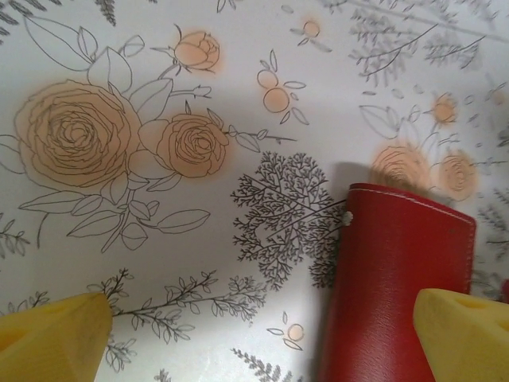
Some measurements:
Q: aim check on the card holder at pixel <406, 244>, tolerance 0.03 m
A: No
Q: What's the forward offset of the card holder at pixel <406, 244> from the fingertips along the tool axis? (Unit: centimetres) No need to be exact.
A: About 4 cm along the axis.
